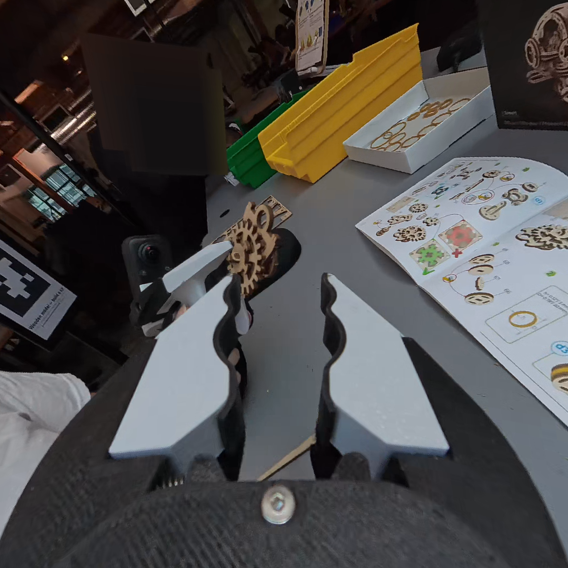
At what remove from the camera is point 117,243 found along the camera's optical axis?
1.356 meters

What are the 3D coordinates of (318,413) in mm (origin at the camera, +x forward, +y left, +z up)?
(219, -27, -102)

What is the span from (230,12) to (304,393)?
22.204 feet

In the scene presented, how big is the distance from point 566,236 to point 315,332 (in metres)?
0.205

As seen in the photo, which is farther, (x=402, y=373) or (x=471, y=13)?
(x=471, y=13)

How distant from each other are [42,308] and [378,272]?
846 mm

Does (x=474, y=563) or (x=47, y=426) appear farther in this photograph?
(x=47, y=426)

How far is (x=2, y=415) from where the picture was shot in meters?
0.251

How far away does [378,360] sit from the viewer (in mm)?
83

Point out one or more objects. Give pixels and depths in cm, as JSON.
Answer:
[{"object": "grey table", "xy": [429, 323], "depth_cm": 22.8}]

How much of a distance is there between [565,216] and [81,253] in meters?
1.390

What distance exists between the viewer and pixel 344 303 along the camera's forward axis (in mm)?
109

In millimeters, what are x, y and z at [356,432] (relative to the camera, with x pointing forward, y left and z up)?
(65, -17, -34)

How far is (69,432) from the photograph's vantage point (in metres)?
0.064

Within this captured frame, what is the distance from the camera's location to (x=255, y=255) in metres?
0.167

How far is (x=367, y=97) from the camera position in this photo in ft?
1.745

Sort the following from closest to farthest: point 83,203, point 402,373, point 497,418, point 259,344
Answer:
point 402,373 < point 497,418 < point 259,344 < point 83,203

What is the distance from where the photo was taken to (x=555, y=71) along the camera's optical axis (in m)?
0.268
